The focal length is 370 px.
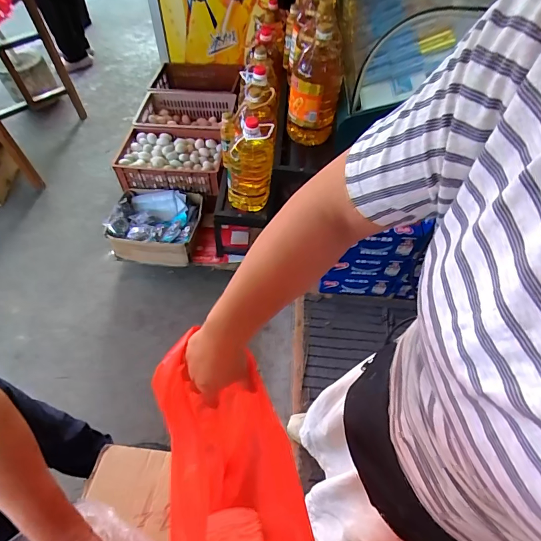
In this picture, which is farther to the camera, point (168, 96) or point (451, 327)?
point (168, 96)

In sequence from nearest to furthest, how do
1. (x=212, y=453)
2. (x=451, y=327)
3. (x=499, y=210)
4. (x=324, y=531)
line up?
(x=499, y=210) → (x=451, y=327) → (x=212, y=453) → (x=324, y=531)

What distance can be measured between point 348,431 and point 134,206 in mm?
1383

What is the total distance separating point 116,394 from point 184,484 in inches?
37.59

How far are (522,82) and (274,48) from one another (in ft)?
5.285

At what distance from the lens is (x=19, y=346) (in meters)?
1.420

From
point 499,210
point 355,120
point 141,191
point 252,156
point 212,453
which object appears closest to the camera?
point 499,210

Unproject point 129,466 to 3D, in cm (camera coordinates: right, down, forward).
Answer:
(-25.5, 35.5, 67.2)

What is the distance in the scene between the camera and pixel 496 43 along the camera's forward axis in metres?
0.216

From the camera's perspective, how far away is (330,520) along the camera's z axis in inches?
34.30

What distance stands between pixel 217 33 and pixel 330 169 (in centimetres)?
215.9

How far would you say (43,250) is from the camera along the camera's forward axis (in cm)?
165.1

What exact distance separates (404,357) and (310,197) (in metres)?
0.216

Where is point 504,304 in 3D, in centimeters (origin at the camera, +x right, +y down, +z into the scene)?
(13.2, 1.9, 21.0)

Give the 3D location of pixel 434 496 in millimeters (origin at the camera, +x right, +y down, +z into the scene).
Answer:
(166, 229, 376)

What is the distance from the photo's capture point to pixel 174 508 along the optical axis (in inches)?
16.51

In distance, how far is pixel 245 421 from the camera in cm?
66.6

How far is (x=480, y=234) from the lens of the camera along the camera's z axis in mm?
231

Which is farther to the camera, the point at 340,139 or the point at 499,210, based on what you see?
the point at 340,139

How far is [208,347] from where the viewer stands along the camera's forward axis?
16.69 inches

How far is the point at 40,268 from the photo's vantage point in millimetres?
1624

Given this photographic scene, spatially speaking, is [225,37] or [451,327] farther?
[225,37]

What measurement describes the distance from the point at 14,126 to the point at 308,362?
7.110 feet
